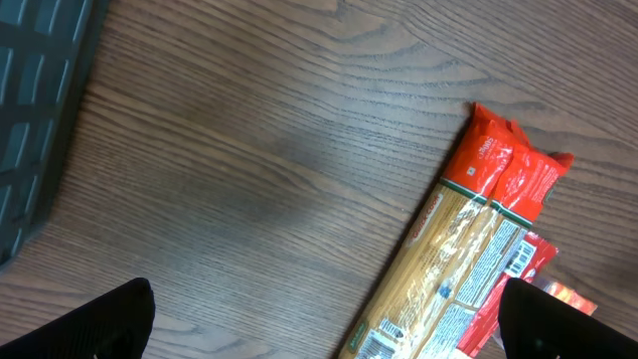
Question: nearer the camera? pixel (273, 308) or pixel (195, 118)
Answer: pixel (195, 118)

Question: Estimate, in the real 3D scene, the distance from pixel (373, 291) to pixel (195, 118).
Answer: 208mm

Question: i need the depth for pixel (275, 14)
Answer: 238mm

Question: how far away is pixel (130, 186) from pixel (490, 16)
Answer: 310mm

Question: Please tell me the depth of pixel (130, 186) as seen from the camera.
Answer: 253mm

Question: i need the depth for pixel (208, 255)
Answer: 270mm

